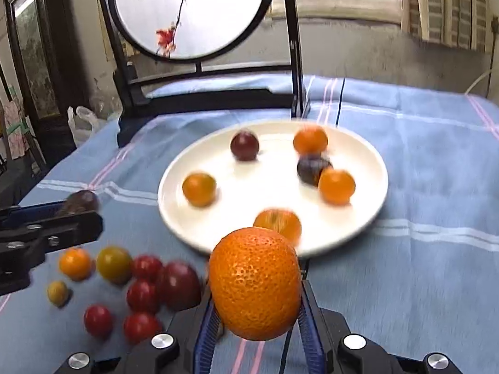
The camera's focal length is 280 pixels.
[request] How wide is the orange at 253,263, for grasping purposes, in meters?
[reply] approximately 0.032 m
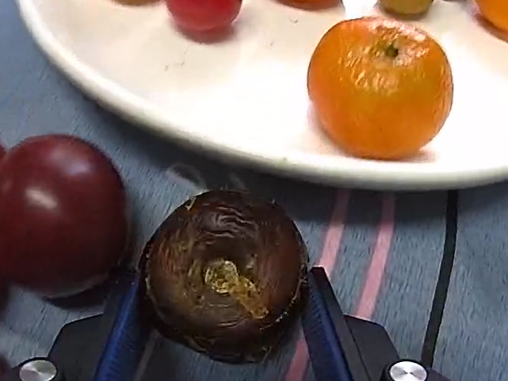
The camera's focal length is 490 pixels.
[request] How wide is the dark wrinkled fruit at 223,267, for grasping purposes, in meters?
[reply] approximately 0.039 m
